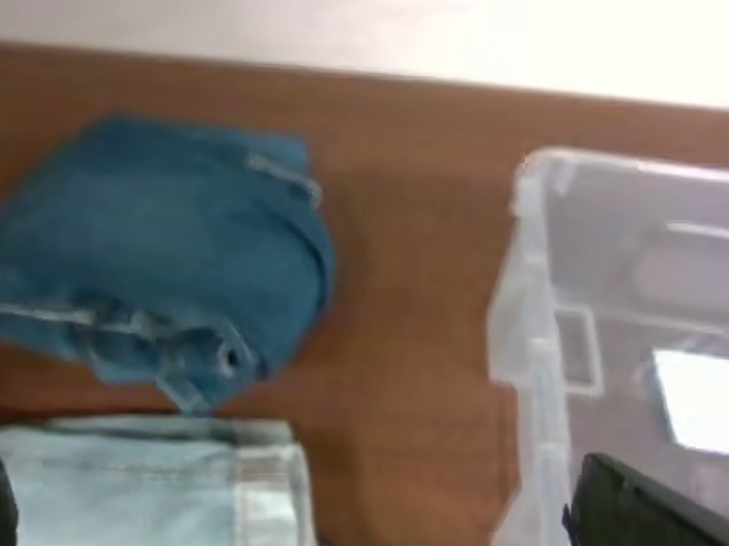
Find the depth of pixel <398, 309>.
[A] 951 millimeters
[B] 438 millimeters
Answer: [B]
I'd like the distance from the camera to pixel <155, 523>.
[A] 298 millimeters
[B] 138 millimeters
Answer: [A]
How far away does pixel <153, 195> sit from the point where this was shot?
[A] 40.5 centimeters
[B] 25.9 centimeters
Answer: [A]
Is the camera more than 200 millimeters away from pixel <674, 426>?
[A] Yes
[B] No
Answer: [A]
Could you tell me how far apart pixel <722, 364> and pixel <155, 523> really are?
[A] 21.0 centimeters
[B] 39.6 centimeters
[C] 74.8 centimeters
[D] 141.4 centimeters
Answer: [B]
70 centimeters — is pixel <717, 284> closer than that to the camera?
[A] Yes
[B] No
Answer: [A]
